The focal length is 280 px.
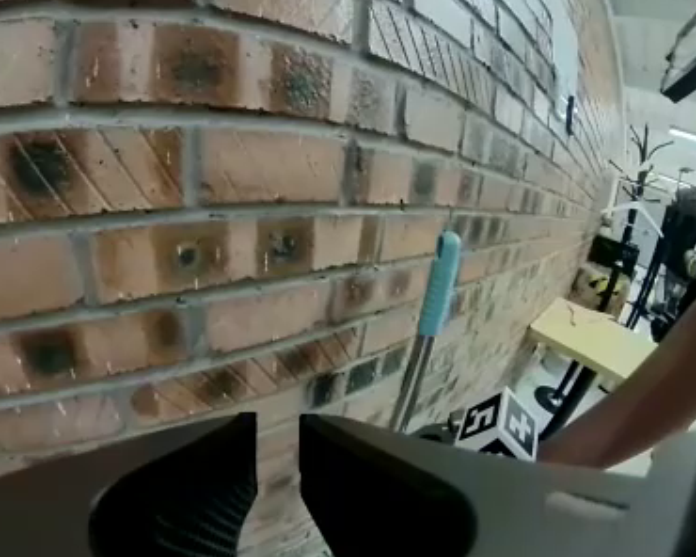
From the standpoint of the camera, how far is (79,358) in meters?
0.131

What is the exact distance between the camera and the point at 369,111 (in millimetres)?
221

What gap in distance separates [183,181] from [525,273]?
0.832 meters

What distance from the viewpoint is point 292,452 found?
339mm

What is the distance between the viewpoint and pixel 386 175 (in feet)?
0.851

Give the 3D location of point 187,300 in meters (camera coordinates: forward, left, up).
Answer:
(0.174, 0.110, -0.015)

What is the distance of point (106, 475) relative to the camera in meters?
0.038

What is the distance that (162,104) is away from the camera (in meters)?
0.122

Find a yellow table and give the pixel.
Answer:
(601, 341)

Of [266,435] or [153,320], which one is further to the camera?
[266,435]

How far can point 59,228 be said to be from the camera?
104 mm

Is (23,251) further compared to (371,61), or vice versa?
(371,61)

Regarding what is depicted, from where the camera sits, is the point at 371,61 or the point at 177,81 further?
the point at 371,61

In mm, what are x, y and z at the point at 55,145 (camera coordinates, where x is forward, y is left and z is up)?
(89, 146, 73)

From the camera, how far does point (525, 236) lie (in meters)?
0.624

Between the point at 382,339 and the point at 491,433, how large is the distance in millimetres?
162

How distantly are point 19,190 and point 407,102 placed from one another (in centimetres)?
30.1

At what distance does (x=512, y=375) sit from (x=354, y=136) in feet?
5.052
